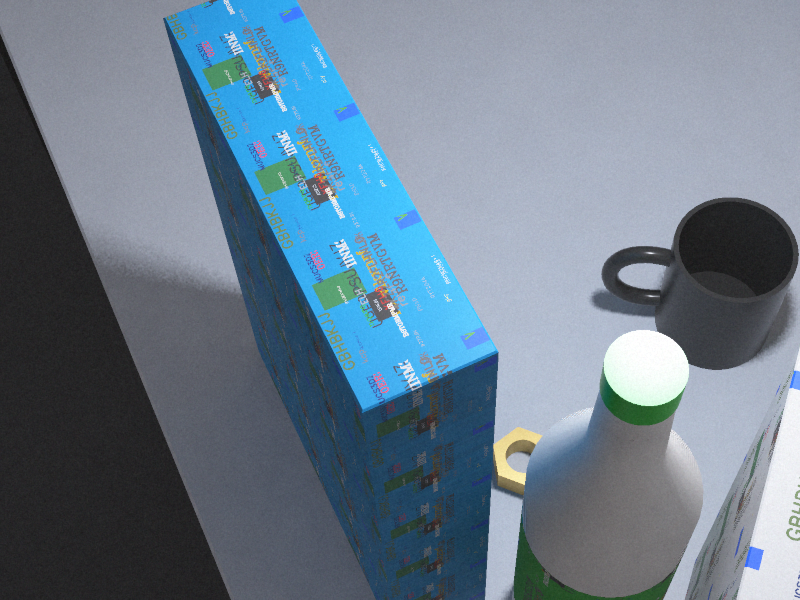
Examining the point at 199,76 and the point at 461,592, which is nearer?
the point at 199,76

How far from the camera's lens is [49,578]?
1.674 m

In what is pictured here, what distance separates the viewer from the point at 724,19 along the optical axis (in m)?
0.939

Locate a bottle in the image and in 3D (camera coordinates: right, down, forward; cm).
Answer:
(612, 485), at (8.4, 7.3, 53.0)

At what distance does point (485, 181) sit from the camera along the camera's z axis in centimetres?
88.1

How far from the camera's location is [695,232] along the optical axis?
789mm

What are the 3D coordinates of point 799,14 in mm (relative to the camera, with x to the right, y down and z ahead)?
(279, -199, 939)

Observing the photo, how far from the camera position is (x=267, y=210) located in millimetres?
510

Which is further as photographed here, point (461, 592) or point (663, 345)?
point (461, 592)

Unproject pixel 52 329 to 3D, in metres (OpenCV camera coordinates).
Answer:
(-0.477, 0.040, 1.846)

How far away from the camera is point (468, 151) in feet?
2.930

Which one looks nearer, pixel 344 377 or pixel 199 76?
pixel 344 377

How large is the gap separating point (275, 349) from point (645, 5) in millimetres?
414

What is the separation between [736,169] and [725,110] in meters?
0.048

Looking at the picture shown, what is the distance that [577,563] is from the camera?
1.850ft

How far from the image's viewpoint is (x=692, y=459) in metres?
0.573

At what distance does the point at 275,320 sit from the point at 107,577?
1132 mm

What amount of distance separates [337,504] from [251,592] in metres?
0.075
